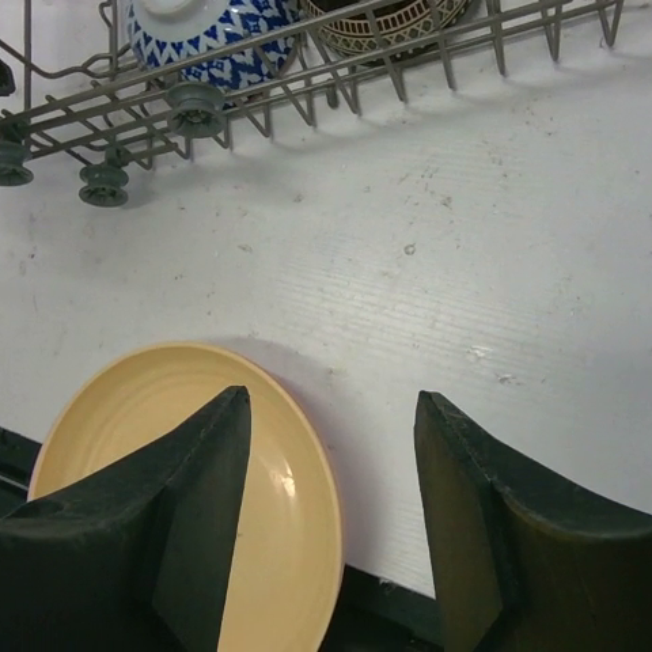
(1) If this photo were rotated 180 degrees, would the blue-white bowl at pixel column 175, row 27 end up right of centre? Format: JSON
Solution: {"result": "yes"}
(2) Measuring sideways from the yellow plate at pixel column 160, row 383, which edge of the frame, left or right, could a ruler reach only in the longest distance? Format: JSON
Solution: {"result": "right"}
